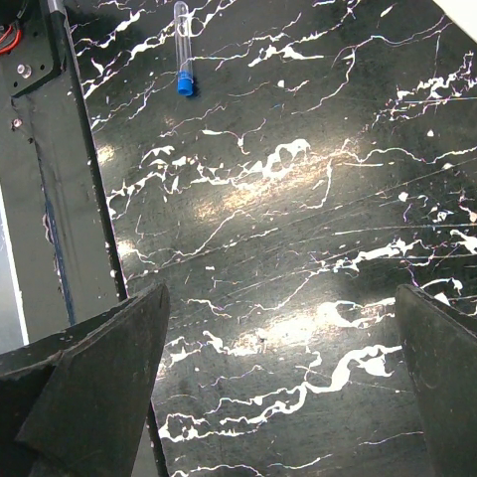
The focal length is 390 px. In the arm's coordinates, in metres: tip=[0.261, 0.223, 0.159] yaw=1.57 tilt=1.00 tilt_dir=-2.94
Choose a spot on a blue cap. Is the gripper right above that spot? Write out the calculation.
Blue cap: at (185, 79)
Where the gripper would land: (345, 286)
Error right in the picture ~ -0.132 m
Error up in the picture ~ 0.179 m
Picture right, in the arm's axes = (cos(yaw), sin(yaw)) = (cos(1.57), sin(1.57)) = (0.001, 1.000)
Picture up, in the arm's axes = (-sin(yaw), cos(yaw)) = (-1.000, 0.001)
Move = error right * picture right + error up * picture up = -0.132 * (0.001, 1.000) + 0.179 * (-1.000, 0.001) = (-0.179, -0.132) m
New position = tip + move = (0.261, 0.223) + (-0.179, -0.132) = (0.082, 0.091) m
Distance to move = sqrt((-0.179)**2 + (-0.132)**2) = 0.222 m
Lined up (within 0.02 m)? 0.222 >= 0.02, so no
